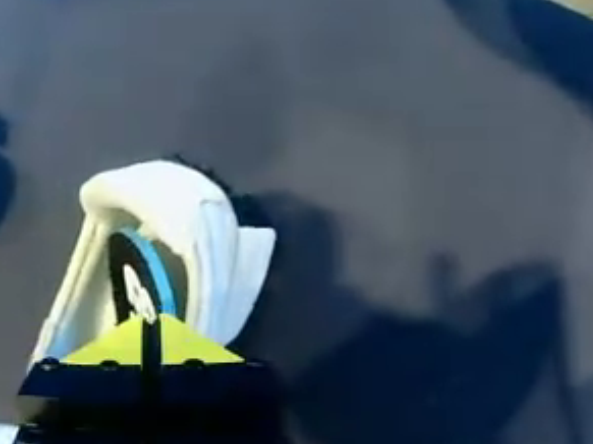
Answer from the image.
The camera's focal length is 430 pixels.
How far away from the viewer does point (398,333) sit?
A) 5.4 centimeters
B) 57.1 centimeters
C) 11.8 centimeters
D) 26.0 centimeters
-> D)
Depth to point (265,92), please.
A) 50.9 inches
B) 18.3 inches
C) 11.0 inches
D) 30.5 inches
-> C)
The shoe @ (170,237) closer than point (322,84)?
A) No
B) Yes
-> B)
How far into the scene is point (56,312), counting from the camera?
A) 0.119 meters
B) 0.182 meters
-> B)
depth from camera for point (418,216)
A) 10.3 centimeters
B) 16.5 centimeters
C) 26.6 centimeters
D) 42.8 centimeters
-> C)
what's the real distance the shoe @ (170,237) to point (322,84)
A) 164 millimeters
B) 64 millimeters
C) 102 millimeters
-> A)
